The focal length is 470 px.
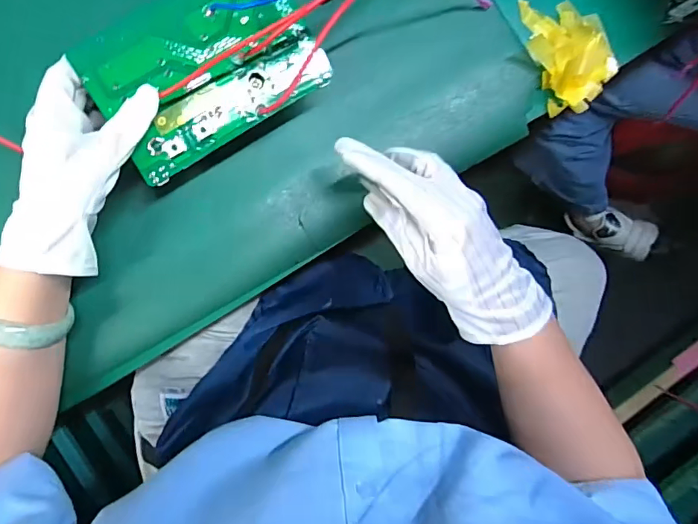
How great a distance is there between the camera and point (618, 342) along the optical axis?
4.286ft

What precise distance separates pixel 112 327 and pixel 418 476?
249mm

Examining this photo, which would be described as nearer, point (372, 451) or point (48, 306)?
point (48, 306)

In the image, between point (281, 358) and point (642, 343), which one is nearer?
point (281, 358)

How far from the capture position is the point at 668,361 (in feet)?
3.983

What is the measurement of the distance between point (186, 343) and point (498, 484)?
0.961ft

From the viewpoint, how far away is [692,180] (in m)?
1.117

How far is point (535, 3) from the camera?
43.2cm

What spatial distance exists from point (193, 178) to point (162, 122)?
0.213 feet

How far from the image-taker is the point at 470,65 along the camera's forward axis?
0.420m

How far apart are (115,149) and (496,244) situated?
264 millimetres

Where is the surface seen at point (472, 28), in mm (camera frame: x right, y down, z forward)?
(107, -208, 415)

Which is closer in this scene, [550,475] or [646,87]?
[550,475]

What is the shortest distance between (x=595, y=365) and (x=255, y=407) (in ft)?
3.767

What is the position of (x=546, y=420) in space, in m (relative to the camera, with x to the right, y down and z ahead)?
(0.146, 0.117, 0.403)

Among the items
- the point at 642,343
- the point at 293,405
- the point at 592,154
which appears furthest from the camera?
the point at 642,343

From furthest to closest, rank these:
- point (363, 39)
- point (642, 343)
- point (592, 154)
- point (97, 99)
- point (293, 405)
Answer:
point (642, 343) → point (592, 154) → point (293, 405) → point (363, 39) → point (97, 99)

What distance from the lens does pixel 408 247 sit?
0.343 metres

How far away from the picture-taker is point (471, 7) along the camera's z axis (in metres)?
0.408

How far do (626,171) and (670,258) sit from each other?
23.3 centimetres

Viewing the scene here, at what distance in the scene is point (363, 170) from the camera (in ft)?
1.071

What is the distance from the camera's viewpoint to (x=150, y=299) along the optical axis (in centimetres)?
37.1

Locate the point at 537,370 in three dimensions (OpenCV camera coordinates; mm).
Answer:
(139, 78, 396)
